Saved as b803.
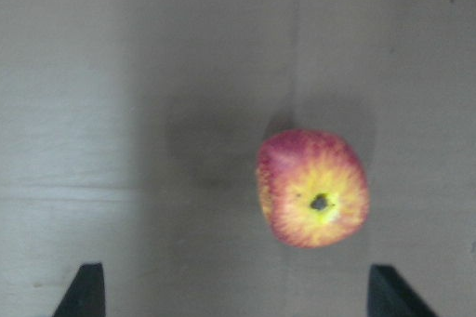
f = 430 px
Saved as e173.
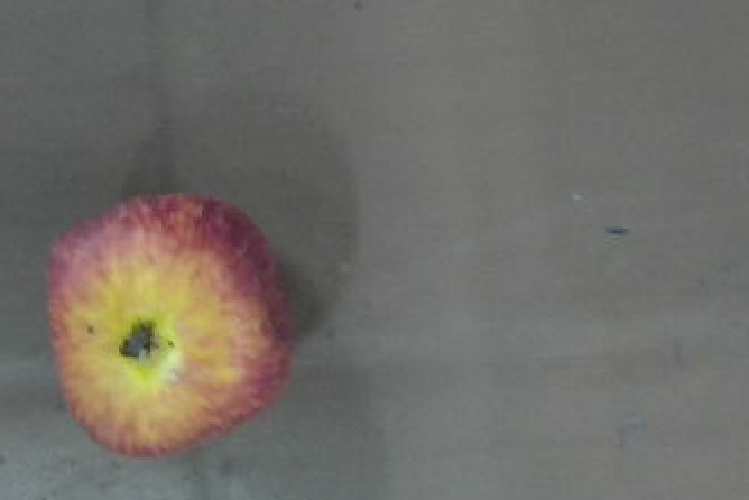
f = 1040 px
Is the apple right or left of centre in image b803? right
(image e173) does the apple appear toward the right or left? left
